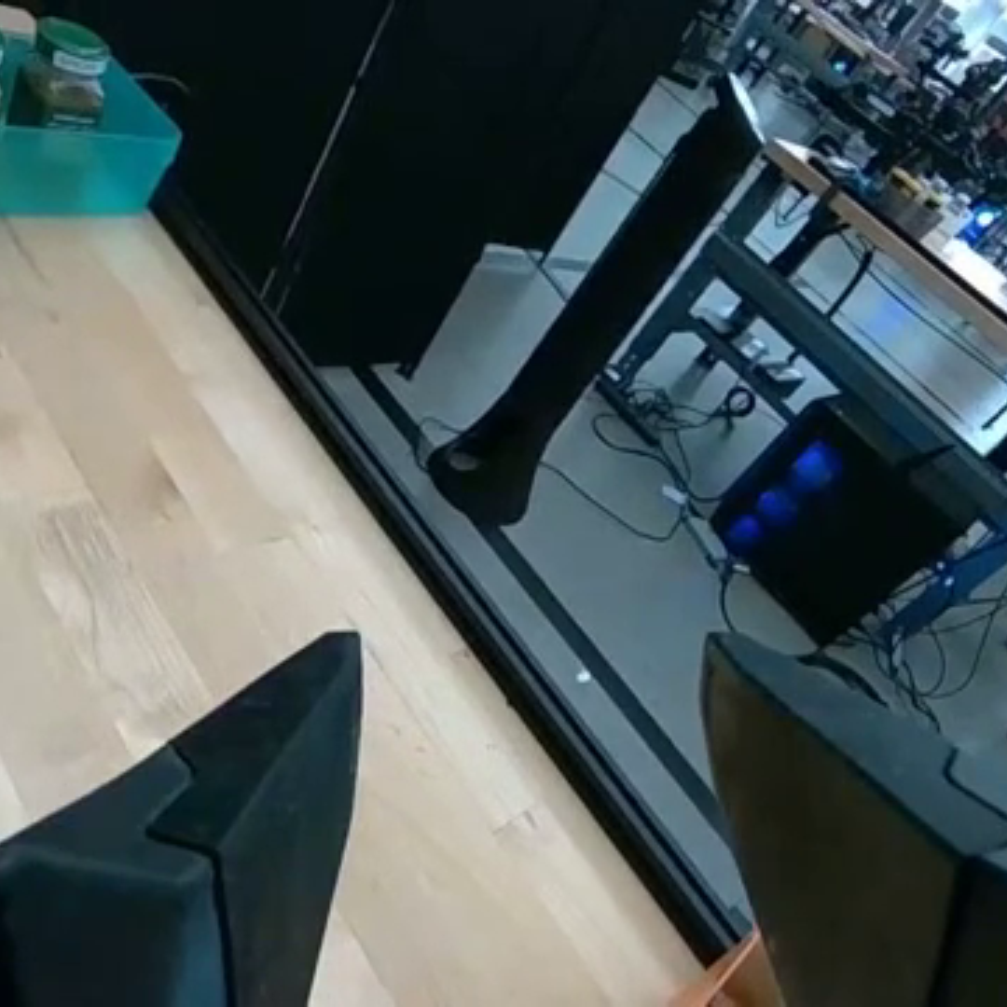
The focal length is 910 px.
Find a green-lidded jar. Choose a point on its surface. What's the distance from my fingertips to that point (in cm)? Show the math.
Where the fingertips would meet: pixel (532, 664), depth ≈ 10.9 cm
Green-lidded jar: pixel (57, 99), depth ≈ 57.6 cm
Forward = object depth - fingertip depth = 57.6 - 10.9 = 46.7 cm
Right of the fingertips ≈ -25.8 cm
Down from the fingertips ≈ -28.1 cm
Distance = sqrt(forward^2 + right^2 + down^2) = sqrt(46.7^2 + (-25.8)^2 + (-28.1)^2) = 60.3 cm
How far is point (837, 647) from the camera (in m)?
2.357
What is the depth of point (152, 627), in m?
0.432
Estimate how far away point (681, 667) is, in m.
2.022
